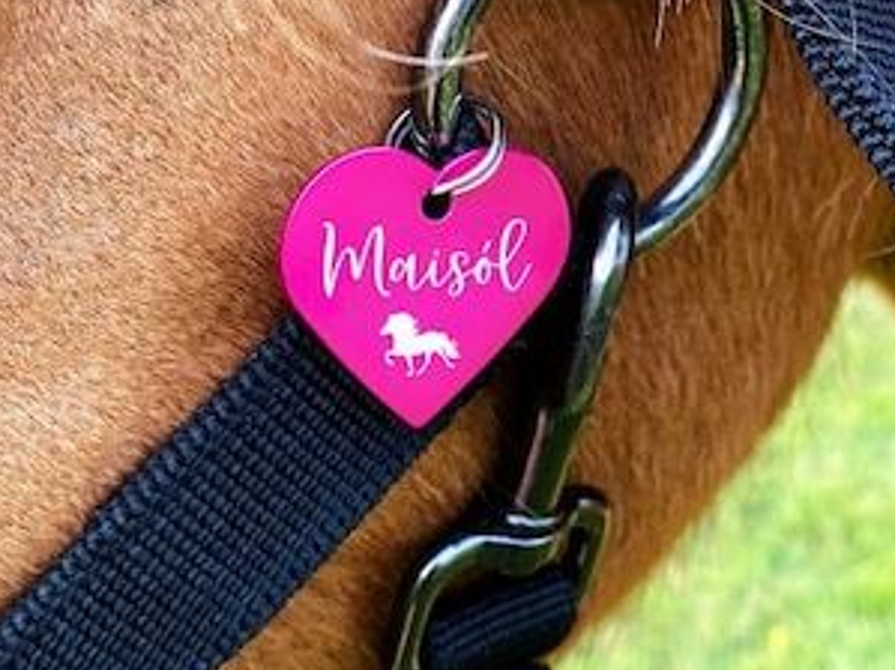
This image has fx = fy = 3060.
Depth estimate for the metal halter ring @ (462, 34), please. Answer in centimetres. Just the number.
32.8
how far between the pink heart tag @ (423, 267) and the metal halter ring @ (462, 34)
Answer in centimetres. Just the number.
2.7
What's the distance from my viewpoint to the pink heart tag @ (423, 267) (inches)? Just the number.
13.3
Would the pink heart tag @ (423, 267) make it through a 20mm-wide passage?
Nope
